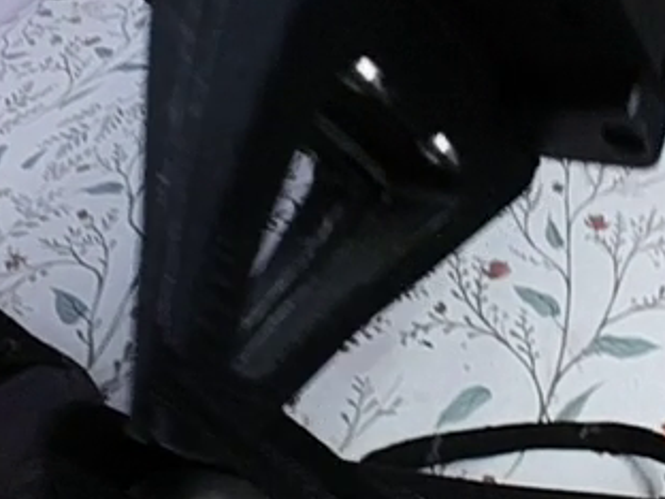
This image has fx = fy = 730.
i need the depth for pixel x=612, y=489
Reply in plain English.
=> The depth of pixel x=612, y=489 is 223 mm.
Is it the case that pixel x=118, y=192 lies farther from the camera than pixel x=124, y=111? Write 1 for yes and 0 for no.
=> 0
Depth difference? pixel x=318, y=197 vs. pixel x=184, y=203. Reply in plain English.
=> From the viewpoint, pixel x=318, y=197 is farther than pixel x=184, y=203 by approximately 33 mm.
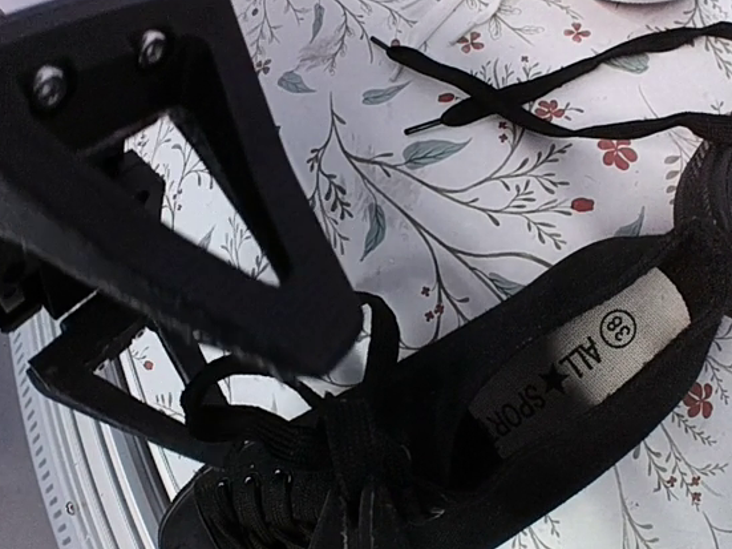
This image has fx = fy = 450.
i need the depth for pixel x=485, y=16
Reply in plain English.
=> The depth of pixel x=485, y=16 is 202 mm.
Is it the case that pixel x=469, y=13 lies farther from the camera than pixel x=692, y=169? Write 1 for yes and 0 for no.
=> 1
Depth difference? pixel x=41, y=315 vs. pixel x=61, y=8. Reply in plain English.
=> From the viewpoint, pixel x=41, y=315 is farther than pixel x=61, y=8 by approximately 255 mm.
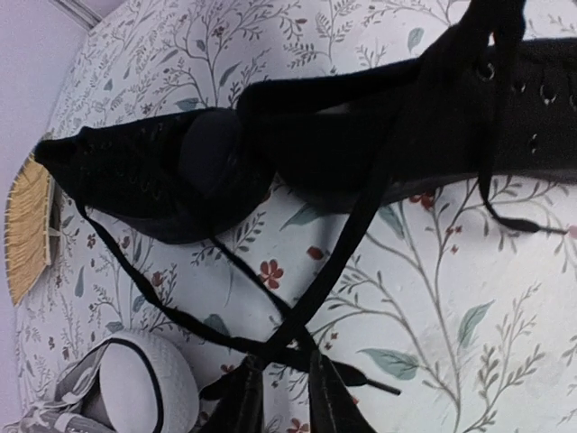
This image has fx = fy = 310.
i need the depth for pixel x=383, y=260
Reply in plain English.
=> The depth of pixel x=383, y=260 is 152 mm.
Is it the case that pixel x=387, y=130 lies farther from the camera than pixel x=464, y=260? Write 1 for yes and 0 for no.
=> 0
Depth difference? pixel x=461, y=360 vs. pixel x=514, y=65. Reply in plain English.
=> From the viewpoint, pixel x=461, y=360 is farther than pixel x=514, y=65 by approximately 31 mm.
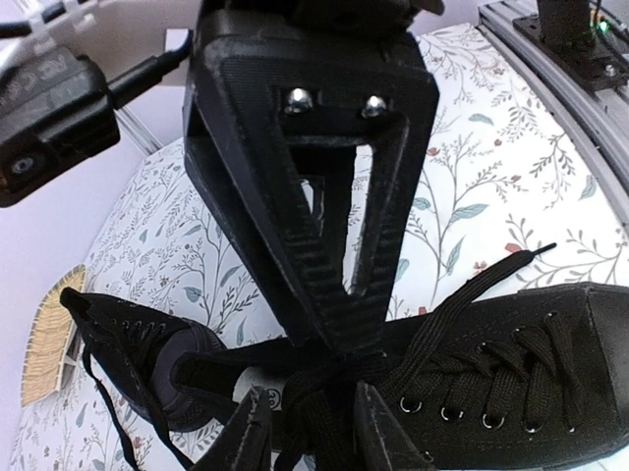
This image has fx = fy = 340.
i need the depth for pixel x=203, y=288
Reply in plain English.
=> The depth of pixel x=203, y=288 is 300 mm.
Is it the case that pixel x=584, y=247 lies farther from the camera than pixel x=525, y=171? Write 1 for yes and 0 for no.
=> 0
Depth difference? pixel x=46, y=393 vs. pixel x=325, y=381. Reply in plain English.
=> From the viewpoint, pixel x=46, y=393 is farther than pixel x=325, y=381 by approximately 167 mm.
